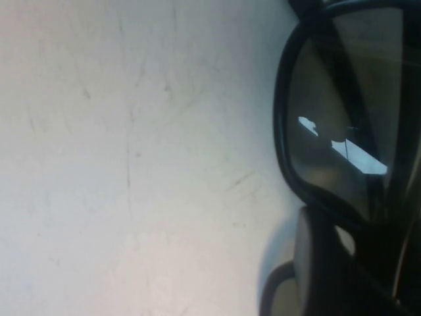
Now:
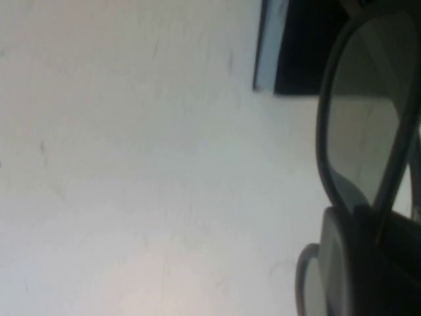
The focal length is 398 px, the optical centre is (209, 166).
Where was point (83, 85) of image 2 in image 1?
out of view
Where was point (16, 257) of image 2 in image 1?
out of view
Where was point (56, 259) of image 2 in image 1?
out of view
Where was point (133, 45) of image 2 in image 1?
out of view
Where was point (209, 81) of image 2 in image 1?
out of view
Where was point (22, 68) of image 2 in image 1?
out of view
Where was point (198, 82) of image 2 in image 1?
out of view
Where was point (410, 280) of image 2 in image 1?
on the gripper
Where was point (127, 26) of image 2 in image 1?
out of view
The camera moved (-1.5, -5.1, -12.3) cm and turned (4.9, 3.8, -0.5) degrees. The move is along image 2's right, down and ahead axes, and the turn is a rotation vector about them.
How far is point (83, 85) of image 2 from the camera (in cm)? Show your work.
Same point in image 1: out of view, so can't triangulate
Depth: about 21.5 cm
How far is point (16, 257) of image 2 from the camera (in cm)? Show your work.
Same point in image 1: out of view, so can't triangulate
Depth: about 23.8 cm
